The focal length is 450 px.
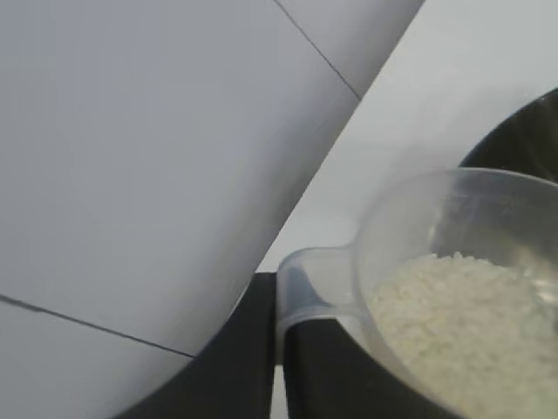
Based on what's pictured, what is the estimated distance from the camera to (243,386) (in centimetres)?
6.9

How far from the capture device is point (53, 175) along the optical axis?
43.9cm

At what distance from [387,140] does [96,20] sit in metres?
0.307

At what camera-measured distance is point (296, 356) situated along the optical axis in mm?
81

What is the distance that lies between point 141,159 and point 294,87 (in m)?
0.212

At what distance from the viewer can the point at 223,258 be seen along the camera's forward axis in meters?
0.574

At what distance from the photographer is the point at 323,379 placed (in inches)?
2.81

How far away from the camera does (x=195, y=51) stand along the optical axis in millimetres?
491

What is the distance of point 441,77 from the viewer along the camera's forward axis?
455 mm

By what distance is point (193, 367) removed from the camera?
0.076m

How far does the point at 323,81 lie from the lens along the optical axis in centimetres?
59.7

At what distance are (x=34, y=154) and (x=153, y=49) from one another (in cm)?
15.6

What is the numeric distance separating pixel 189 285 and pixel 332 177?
0.725ft

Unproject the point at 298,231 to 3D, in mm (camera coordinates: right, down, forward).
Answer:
(15, 37, 495)

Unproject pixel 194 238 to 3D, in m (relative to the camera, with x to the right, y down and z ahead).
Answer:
(-0.108, 0.049, 0.544)

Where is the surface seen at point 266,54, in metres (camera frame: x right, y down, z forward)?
(-0.022, -0.171, 0.540)

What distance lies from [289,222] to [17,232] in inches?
10.71

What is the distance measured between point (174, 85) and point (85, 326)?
27.8cm
